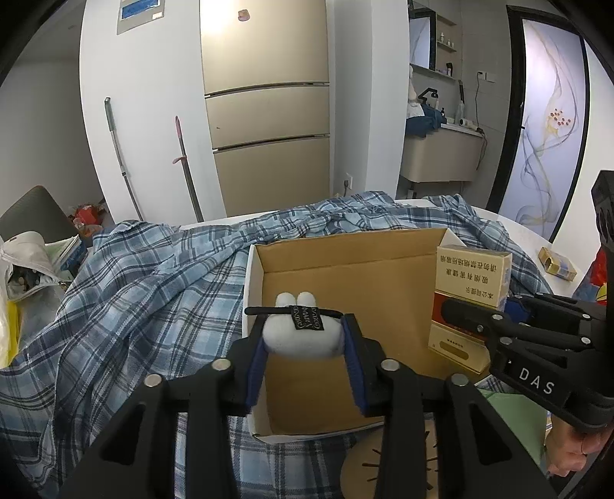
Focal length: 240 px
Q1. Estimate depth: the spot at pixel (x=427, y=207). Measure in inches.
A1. Roughly 12.8 inches.

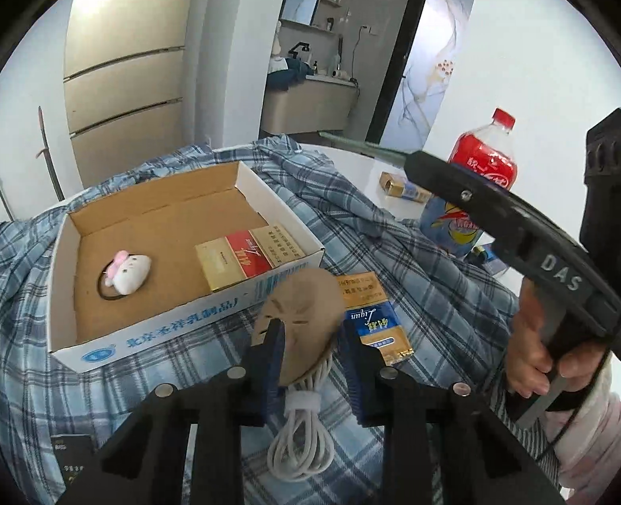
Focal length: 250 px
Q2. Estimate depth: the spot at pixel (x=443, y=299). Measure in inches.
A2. Roughly 8.5 inches.

